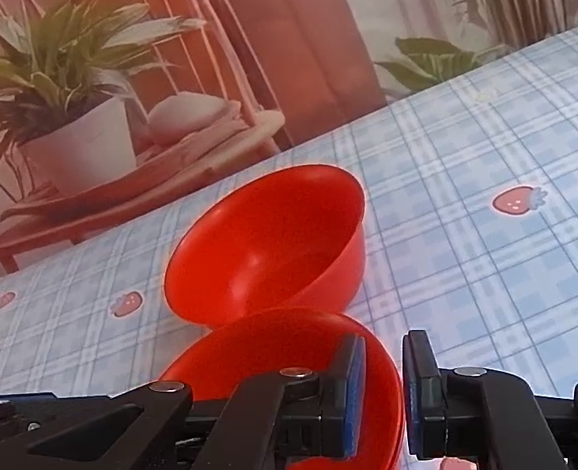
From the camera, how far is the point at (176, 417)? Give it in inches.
3.3
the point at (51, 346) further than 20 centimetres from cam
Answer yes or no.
yes
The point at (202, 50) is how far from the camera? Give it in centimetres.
59.7
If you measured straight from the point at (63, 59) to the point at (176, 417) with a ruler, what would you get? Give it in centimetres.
59.0
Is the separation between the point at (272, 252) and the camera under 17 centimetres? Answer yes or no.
no
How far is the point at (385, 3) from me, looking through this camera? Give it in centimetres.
57.8
